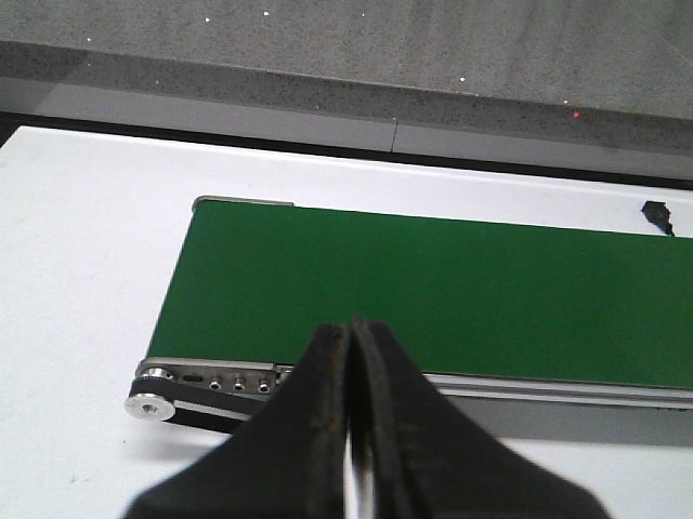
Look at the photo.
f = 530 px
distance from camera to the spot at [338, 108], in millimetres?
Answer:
572 millimetres.
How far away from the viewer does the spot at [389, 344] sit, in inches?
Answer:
4.2 inches.
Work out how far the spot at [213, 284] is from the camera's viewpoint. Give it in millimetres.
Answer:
362 millimetres.
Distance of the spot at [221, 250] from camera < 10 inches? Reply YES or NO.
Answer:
NO.
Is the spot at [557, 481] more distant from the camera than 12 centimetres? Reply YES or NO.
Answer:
NO.
